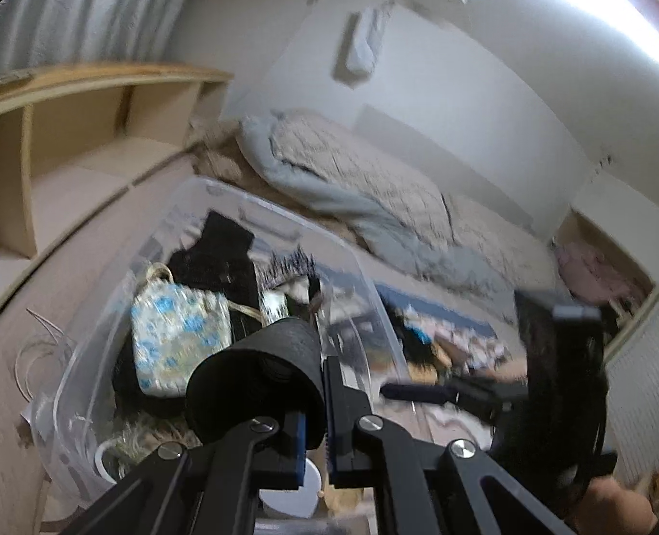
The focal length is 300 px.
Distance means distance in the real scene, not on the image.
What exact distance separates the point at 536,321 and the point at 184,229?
378 millimetres

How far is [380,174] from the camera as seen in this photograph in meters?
0.944

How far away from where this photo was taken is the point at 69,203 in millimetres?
420

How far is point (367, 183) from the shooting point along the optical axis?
90.7cm

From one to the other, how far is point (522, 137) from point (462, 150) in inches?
15.09

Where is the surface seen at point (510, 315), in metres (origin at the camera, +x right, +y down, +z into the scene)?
(0.747, 0.181, 1.048)

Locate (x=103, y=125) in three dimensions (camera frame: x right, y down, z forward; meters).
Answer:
(-0.692, -0.468, 0.648)

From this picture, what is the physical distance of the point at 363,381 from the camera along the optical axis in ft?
0.958

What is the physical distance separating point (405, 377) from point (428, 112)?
1.254 meters

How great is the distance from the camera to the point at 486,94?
107.7 centimetres

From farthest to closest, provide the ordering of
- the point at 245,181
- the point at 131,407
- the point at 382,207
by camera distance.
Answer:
the point at 382,207
the point at 245,181
the point at 131,407

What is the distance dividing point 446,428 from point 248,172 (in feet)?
2.648

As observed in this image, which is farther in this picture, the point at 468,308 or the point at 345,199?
the point at 468,308

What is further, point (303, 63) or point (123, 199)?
point (303, 63)

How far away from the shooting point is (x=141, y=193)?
60.7cm

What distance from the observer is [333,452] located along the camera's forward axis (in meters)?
0.068

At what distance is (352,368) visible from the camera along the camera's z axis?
0.312 meters

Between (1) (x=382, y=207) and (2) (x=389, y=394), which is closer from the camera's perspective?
(2) (x=389, y=394)

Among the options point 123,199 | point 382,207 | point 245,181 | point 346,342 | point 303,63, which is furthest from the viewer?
point 303,63

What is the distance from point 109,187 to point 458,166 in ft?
4.560

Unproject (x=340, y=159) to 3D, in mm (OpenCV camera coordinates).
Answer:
(38, -339, 891)

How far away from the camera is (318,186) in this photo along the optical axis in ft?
2.753

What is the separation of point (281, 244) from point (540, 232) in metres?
1.756
